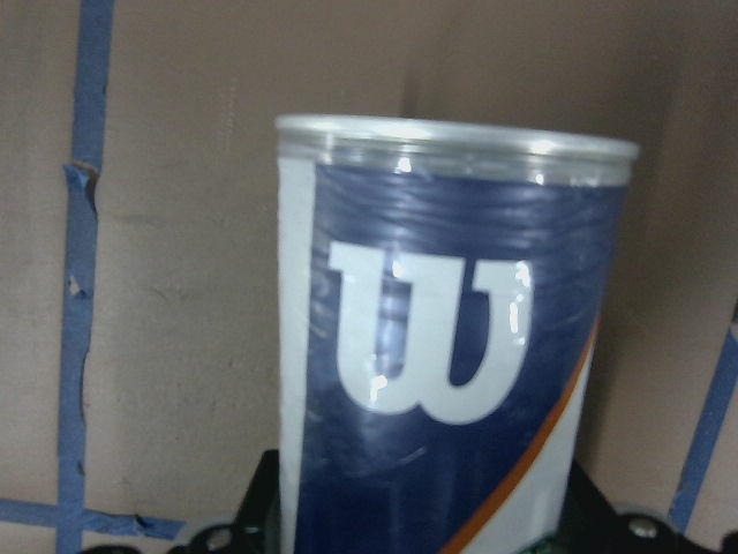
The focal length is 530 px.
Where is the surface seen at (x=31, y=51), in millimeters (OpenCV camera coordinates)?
(-108, -70, 166)

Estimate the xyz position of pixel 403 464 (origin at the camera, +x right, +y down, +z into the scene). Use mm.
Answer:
(6, 45, 126)

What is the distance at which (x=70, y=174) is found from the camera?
175 millimetres

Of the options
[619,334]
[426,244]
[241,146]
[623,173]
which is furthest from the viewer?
[619,334]

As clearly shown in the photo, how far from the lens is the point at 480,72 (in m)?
0.174

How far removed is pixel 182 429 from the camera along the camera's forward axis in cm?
19.7

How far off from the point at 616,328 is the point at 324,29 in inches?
5.75

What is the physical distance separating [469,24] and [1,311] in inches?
7.31

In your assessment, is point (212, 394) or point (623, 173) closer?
point (623, 173)

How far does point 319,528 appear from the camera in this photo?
130 millimetres

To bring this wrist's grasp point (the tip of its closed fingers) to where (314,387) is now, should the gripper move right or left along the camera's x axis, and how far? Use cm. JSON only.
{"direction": "left", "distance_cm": 2.6}

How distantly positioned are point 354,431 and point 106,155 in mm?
122

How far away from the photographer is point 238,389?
0.195m

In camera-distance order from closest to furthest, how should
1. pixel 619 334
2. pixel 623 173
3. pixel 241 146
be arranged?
pixel 623 173 → pixel 241 146 → pixel 619 334

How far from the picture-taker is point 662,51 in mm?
175

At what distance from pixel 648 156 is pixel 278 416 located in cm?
16.1

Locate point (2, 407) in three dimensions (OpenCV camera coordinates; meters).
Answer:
(-0.135, 0.049, 0.192)

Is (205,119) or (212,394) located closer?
(205,119)

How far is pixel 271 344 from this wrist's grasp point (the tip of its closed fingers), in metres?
0.067

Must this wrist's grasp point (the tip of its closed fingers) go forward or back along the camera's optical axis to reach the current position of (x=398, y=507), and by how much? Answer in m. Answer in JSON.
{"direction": "back", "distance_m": 0.033}

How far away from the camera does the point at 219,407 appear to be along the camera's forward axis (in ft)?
0.644

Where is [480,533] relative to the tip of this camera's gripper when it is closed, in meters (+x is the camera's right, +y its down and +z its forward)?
(0.014, 0.002, -0.032)

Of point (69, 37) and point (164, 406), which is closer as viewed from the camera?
point (69, 37)

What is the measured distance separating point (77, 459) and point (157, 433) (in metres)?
0.032

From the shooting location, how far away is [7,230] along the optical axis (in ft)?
0.585

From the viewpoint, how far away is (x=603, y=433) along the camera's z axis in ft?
0.676

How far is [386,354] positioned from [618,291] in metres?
0.109
